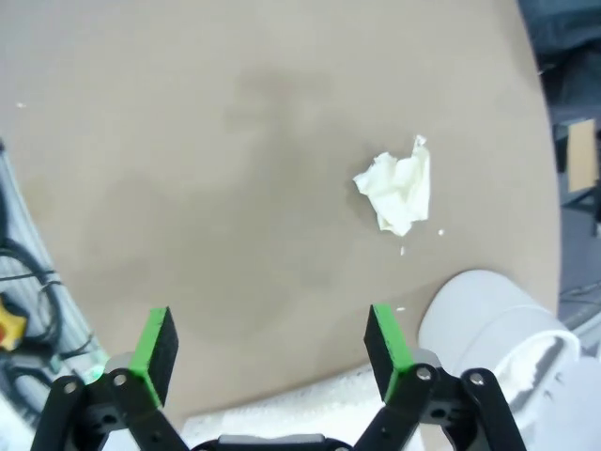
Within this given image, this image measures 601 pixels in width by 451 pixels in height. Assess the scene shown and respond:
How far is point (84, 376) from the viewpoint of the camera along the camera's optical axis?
1.643 feet

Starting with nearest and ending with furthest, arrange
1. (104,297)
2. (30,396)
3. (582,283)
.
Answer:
1. (104,297)
2. (30,396)
3. (582,283)

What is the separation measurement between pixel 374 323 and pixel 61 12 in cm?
39.7

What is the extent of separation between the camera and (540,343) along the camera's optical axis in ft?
0.803

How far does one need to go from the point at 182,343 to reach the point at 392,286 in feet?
0.793

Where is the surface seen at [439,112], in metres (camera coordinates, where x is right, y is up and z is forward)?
(0.135, 0.117, 0.299)

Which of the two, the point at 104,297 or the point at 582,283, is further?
the point at 582,283

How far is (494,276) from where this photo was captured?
1.104ft

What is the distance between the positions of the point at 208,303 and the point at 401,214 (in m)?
0.215

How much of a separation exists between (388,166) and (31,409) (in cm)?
94.6

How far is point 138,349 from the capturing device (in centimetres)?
10.4

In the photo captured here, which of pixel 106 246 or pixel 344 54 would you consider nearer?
pixel 344 54

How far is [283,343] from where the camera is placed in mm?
367

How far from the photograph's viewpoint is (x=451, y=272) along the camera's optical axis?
355 mm

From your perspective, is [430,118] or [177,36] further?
[430,118]

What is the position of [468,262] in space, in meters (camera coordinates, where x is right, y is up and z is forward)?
(0.188, -0.034, 0.353)

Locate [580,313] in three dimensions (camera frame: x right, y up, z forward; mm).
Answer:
(1798, -517, 1621)

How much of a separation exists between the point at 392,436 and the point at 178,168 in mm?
287

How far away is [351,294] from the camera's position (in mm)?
353

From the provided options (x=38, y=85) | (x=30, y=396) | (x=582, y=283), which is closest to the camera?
(x=38, y=85)

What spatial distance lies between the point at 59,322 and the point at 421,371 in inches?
24.82

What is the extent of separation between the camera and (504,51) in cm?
28.0

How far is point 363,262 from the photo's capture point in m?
0.342
